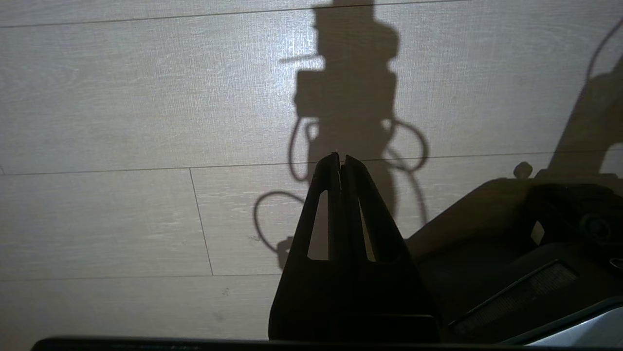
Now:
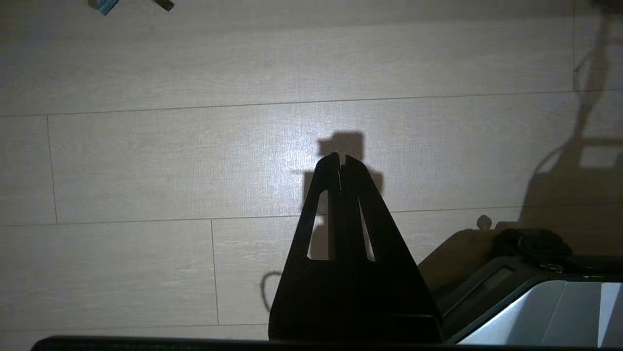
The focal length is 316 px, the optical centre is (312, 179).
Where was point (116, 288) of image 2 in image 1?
[95, 242]
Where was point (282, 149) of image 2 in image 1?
[271, 79]
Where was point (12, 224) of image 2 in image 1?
out of view
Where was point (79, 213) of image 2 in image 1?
[28, 163]
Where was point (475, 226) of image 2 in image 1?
[511, 174]
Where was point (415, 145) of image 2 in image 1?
[451, 71]
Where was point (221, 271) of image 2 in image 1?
[209, 225]
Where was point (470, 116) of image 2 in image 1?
[534, 29]
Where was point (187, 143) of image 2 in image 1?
[143, 71]
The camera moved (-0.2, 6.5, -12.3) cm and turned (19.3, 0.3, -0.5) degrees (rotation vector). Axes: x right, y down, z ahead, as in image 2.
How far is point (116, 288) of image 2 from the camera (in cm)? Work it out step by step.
In image 1: (95, 242)
Lens distortion: small
With the camera's turn undone = (95, 242) rotated by (-19.3, -0.3, 0.5) degrees = (61, 364)
Disparity in y = 364 - 288 = 76 px
Pixels from centre = 364 - 179 = 185 px
Depth = (focal length · move down - pixels from centre · move ahead) / disparity = (316 · 6.5 - 185 · (-12.3)) / 76 = (2054 - (-2275.5)) / 76 = 4329.5 / 76 = 57.0 cm
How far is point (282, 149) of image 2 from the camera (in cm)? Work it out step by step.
In image 1: (271, 79)
Lens distortion: small
With the camera's turn undone = (271, 79) rotated by (-19.3, -0.3, 0.5) degrees = (272, 188)
Disparity in y = 188 - 149 = 39 px
Pixels from centre = 188 - 179 = 9 px
Depth = (focal length · move down - pixels from centre · move ahead) / disparity = (316 · 6.5 - 9 · (-12.3)) / 39 = (2054 - (-110.7)) / 39 = 2164.7 / 39 = 55.5 cm
